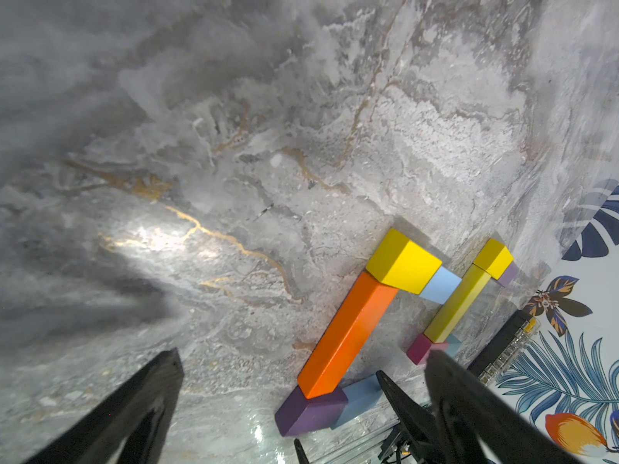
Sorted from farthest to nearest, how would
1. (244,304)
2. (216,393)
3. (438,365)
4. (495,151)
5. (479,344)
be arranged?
1. (479,344)
2. (495,151)
3. (216,393)
4. (244,304)
5. (438,365)

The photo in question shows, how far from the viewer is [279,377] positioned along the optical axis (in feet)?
0.57

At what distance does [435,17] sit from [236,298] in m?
0.14

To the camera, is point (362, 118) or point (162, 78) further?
point (362, 118)

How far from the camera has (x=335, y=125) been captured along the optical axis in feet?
0.34

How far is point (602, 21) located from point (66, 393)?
381 mm

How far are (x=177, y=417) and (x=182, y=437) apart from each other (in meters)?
0.02

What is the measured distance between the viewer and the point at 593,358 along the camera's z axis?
1.943 feet

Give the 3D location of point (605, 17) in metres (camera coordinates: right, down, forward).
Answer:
(0.220, -0.149, 0.192)

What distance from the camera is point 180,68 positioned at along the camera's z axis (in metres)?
0.07

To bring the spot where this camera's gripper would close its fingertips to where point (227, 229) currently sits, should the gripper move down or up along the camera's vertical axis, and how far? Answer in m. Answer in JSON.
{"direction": "up", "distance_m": 0.047}

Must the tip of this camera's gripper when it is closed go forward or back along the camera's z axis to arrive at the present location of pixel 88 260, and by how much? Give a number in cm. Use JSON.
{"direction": "back", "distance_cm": 1.7}

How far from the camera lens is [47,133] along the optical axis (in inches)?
2.42

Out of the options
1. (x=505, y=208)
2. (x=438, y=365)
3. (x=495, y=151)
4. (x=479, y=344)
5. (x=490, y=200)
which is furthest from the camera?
(x=479, y=344)

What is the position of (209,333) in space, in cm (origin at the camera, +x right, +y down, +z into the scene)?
(-4.7, 4.5, 12.3)

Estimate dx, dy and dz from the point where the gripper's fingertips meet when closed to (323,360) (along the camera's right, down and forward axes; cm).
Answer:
(1.1, 3.3, 7.8)

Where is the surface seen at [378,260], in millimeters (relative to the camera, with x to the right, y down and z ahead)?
(42, 16, 163)

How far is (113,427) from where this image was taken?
6.5cm

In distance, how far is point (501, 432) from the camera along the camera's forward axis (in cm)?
6.5

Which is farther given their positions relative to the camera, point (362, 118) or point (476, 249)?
point (476, 249)

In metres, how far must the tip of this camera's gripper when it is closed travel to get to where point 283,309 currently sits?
0.05

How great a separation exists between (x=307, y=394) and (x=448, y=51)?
20.3 cm

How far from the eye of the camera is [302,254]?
13.1cm

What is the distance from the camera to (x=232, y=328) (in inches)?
5.09

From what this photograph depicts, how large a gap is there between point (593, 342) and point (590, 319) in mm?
45

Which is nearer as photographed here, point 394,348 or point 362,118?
point 362,118

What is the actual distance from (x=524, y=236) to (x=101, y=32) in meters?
0.45
